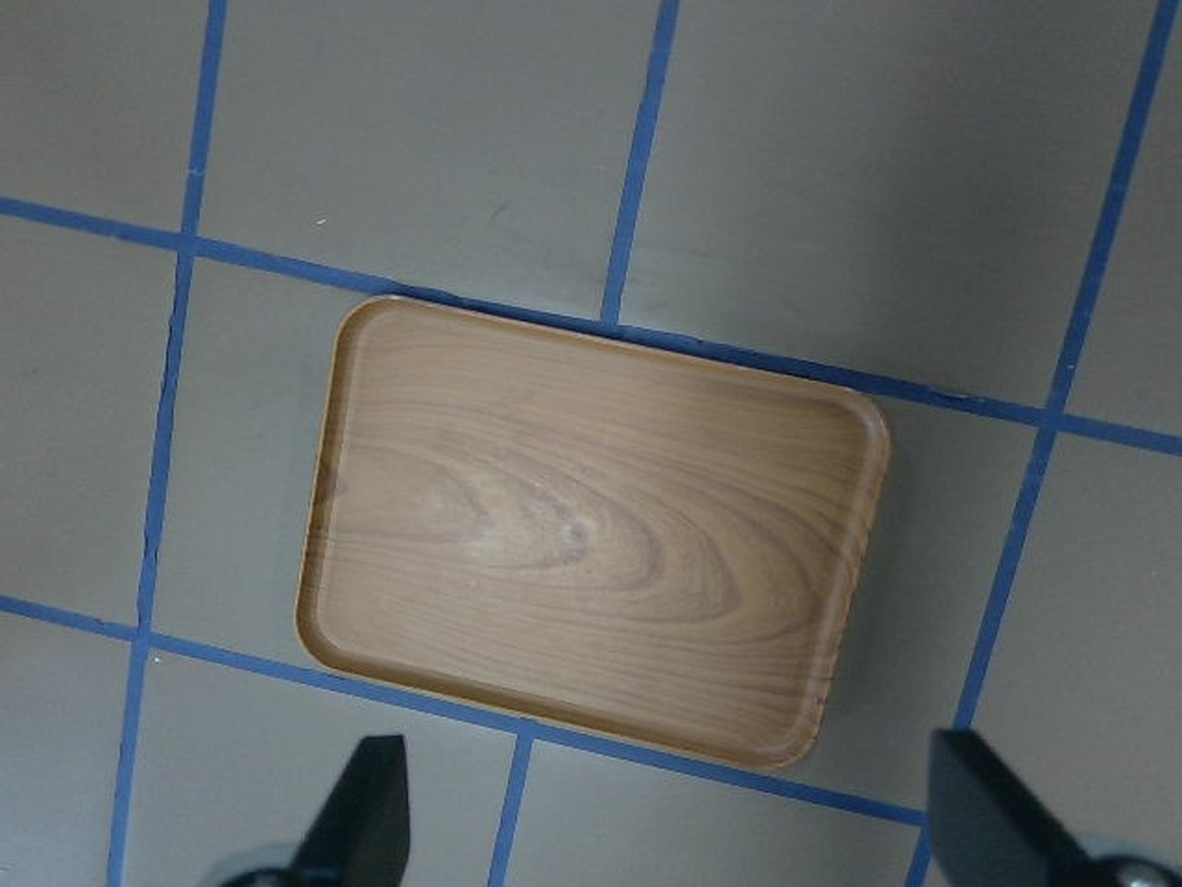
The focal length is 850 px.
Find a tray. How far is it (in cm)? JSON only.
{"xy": [593, 534], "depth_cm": 48.3}
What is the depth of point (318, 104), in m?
0.46
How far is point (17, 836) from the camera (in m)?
0.55
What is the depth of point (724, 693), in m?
0.49
